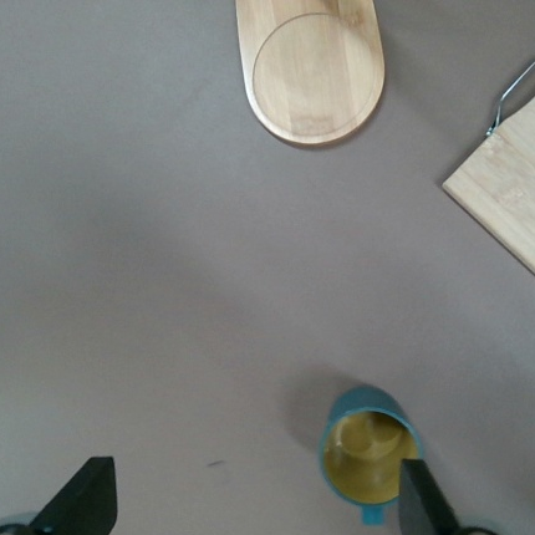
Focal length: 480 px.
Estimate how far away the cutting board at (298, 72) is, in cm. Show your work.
Actual span ~ 13.8 cm
Endpoints: (244, 72), (383, 72)
Apparent span = 383 - 244 = 139 px
Distance from the camera = focal length * actual span / apparent span = 480 * 13.8 / 139 = 47.7 cm
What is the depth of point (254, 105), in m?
0.483
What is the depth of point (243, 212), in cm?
49.3
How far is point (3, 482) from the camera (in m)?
0.532
